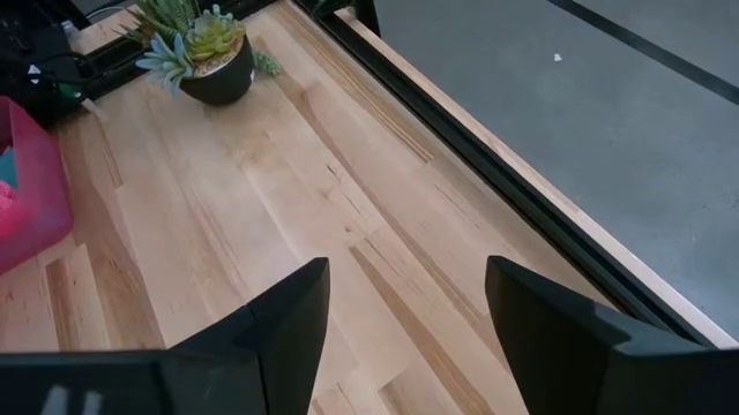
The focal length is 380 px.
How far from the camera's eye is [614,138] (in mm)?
1425

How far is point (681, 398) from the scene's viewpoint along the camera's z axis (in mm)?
46

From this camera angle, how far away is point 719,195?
125.7cm

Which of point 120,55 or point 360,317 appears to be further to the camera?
point 120,55

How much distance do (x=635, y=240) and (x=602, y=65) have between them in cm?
83.1

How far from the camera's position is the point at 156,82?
50.8 cm

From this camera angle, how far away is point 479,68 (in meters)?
1.707

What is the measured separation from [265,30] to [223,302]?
1.274 ft

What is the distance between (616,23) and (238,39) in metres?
1.938

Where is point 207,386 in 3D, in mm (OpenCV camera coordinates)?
(-20, 21, 44)

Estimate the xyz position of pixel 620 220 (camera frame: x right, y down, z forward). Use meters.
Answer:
(0.836, 0.039, 1.272)

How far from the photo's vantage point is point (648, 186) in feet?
4.311

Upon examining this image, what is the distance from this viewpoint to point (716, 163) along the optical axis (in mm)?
1315

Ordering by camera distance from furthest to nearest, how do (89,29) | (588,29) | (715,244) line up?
(588,29), (715,244), (89,29)

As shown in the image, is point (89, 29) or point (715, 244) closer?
point (89, 29)

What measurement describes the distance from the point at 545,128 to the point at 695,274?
706 millimetres

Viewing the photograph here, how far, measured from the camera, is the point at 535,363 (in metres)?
0.079

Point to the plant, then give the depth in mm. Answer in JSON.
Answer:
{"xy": [203, 46], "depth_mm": 400}
